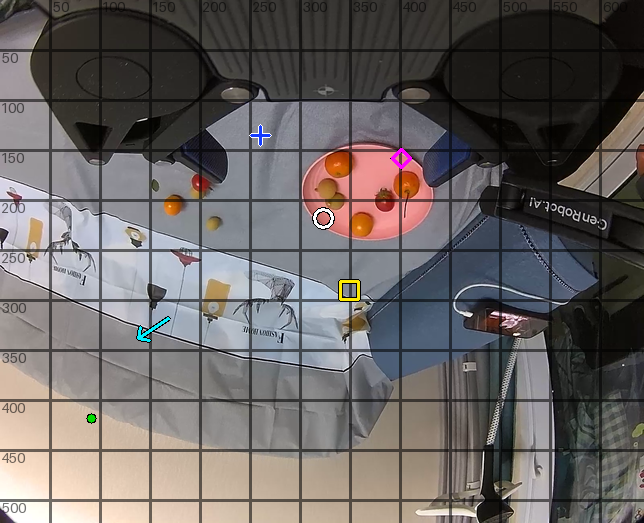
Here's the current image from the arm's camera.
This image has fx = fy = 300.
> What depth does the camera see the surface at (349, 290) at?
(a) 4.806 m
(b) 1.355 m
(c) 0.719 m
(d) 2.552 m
c
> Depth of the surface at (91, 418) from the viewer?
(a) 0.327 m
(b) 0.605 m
b
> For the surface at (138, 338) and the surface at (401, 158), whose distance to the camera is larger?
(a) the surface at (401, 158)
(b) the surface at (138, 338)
b
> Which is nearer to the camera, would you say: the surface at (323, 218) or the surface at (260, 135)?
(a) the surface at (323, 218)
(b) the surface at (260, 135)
b
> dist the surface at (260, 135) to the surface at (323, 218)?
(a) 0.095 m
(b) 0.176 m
b
